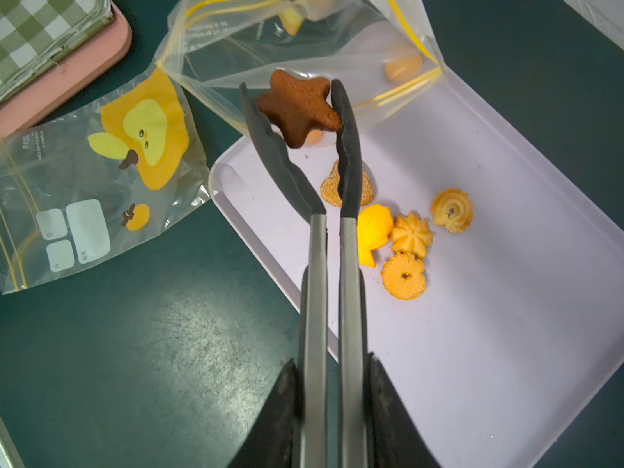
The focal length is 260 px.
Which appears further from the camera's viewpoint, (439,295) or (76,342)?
(76,342)

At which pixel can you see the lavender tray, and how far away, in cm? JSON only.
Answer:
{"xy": [513, 344], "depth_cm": 23.2}

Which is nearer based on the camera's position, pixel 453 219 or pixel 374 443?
pixel 374 443

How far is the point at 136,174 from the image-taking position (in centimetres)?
29.8

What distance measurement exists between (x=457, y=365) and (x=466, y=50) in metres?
0.31

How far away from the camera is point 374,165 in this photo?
0.894 ft

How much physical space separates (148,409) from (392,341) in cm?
24.0

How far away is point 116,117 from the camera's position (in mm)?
312

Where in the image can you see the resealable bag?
[310,49]

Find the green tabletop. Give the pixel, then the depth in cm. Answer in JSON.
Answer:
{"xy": [188, 324], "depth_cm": 27.2}

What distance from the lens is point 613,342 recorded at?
222 millimetres

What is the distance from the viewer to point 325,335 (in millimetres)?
83

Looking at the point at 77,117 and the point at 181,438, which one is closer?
the point at 181,438

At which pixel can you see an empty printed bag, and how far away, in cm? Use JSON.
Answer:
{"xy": [79, 182], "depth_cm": 30.2}

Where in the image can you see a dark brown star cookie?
(297, 107)

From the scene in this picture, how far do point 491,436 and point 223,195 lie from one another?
1.080ft

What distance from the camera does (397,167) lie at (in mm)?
269

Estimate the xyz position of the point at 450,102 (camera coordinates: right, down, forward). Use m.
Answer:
(0.151, -0.133, 0.273)

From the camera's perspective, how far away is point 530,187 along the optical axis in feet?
0.82

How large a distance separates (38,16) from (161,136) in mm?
208

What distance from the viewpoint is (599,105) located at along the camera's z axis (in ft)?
0.84

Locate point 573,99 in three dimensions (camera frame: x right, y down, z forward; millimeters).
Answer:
(283, -136, 261)
